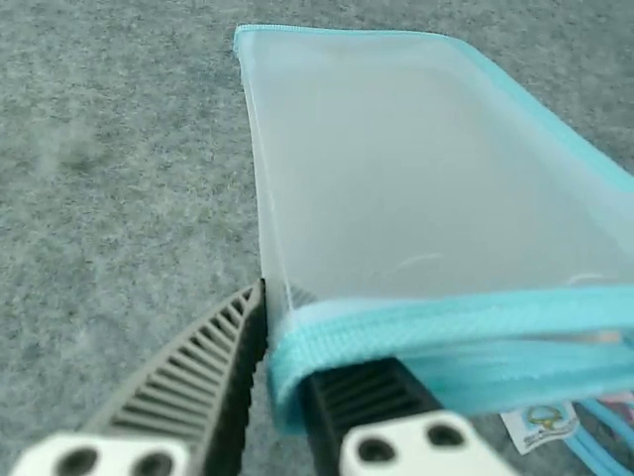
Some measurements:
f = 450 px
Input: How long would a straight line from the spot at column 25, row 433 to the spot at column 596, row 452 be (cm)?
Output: Approx. 21.5 cm.
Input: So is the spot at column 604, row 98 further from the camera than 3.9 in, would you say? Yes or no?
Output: Yes.
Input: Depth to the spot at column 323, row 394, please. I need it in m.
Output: Approx. 0.086 m.
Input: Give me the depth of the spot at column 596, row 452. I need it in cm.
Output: Approx. 17.5 cm.
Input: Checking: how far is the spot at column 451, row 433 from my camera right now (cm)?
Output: Approx. 7.4 cm.
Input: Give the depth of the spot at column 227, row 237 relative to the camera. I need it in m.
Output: Approx. 0.194 m.
